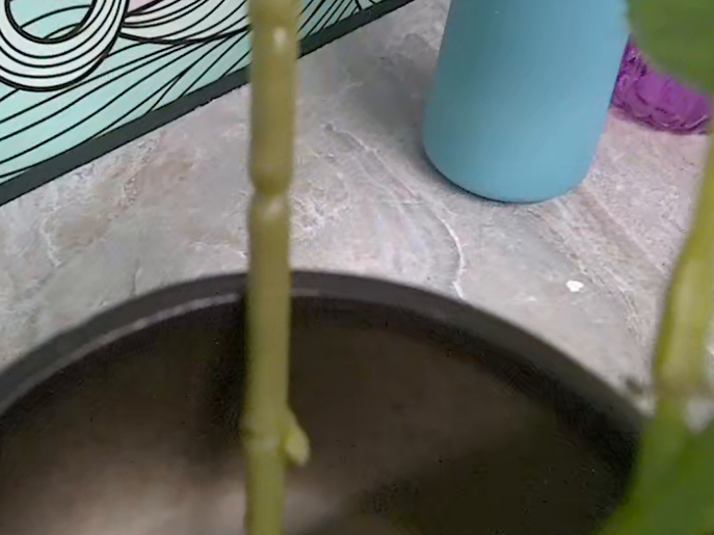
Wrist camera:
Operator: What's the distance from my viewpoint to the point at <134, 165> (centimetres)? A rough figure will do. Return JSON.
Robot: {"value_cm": 41}
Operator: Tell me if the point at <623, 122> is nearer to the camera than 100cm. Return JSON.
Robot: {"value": true}
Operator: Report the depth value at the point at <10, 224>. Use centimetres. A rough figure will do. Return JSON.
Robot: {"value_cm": 37}
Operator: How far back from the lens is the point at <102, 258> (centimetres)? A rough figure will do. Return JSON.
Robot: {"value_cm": 36}
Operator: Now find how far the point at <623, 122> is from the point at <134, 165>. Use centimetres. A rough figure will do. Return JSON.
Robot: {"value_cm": 32}
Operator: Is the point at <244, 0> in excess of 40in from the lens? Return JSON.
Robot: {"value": false}
